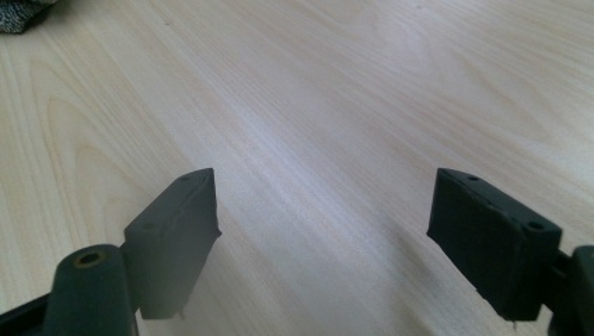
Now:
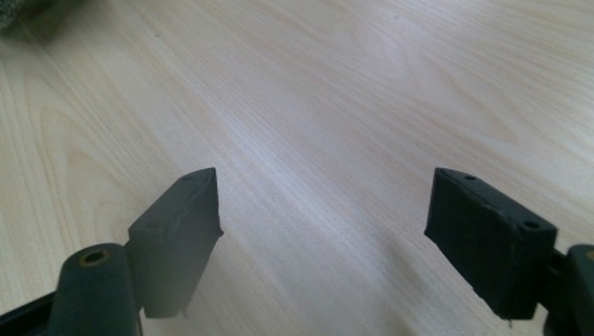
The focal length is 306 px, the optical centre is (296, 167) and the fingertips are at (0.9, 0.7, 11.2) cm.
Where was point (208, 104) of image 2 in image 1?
[221, 97]
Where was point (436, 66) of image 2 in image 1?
[463, 60]
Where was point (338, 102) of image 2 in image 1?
[360, 97]
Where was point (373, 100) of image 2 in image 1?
[396, 95]
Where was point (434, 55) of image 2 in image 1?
[461, 48]
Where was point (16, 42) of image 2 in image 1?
[21, 30]
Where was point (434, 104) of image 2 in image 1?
[462, 100]
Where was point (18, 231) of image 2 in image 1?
[25, 228]
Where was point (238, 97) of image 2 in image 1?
[254, 90]
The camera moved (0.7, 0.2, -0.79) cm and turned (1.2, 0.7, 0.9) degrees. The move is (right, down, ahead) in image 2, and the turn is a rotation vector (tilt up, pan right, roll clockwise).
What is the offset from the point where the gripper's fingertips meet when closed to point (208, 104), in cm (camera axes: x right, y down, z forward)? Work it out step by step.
Same point in image 1: (221, 97)
Lens distortion: small
With the camera's turn undone = (221, 97) rotated by (-1.2, -0.7, -0.9) degrees = (216, 105)
Shift in x = 216 − 208 = 8 px, too small to triangulate
Estimated depth ≈ 16.8 cm
Right of the camera = (x − centre x) × depth / focal length = (208 − 296) × 16.8 / 306 = -4.8 cm
Down from the camera = (y − centre y) × depth / focal length = (104 − 167) × 16.8 / 306 = -3.5 cm
Offset = (right, down, depth) − fingertips = (-4.8, -3.5, 16.8) − (0.9, 0.7, 11.2) = (-5.7, -4.2, 5.6) cm
Is that point where the fingertips would close? no
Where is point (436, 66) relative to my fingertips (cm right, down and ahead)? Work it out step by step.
Same point in image 1: (463, 60)
Lens distortion: small
With the camera's turn undone = (463, 60) rotated by (-1.2, -0.7, -0.9) degrees = (455, 65)
Shift in x = 455 − 436 = 19 px
Pixels from centre = 455 − 296 = 159 px
Depth = (focal length × move right − pixels from centre × move ahead) / shift = (306 × 0.7 − 159 × (-0.79)) / 19 = (214.2 − (-125.61)) / 19 = 339.81 / 19 = 17.9 cm
Right of the camera = (x − centre x) × depth / focal length = (436 − 296) × 17.9 / 306 = 8.2 cm
Down from the camera = (y − centre y) × depth / focal length = (66 − 167) × 17.9 / 306 = -5.9 cm
Offset = (right, down, depth) − fingertips = (8.2, -5.9, 17.9) − (0.9, 0.7, 11.2) = (7.3, -6.6, 6.7) cm
Is that point where the fingertips would close? no
